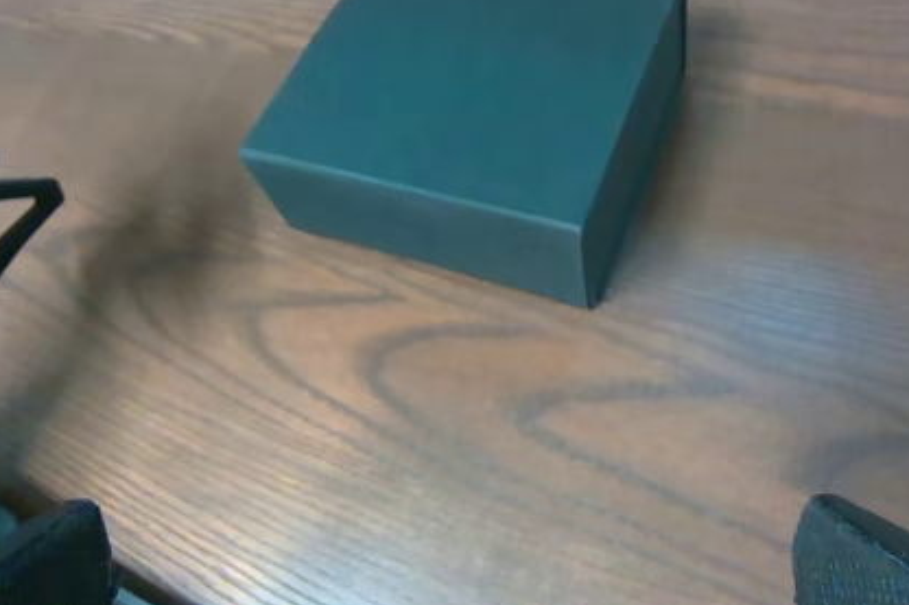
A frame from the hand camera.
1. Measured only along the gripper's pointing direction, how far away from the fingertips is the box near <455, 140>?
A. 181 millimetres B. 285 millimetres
B
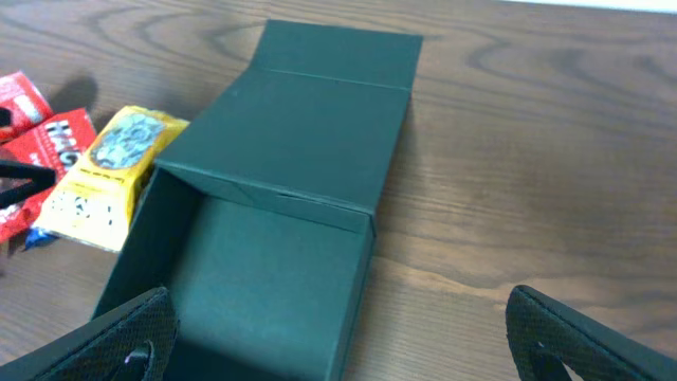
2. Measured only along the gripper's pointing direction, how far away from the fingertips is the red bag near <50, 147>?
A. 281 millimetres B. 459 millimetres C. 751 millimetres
A
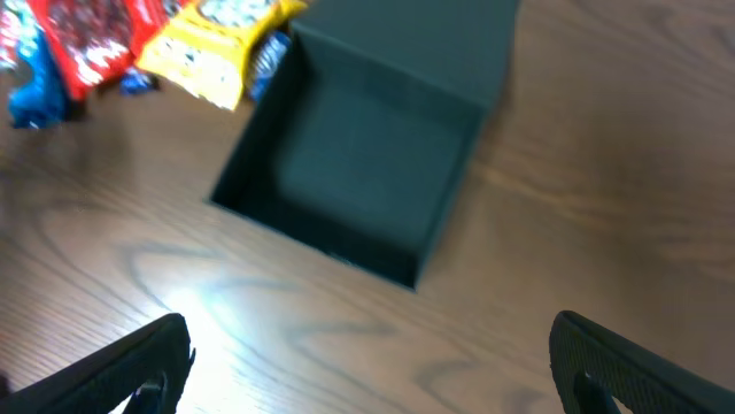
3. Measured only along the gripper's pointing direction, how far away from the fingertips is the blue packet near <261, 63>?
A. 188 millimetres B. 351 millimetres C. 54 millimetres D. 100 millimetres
B
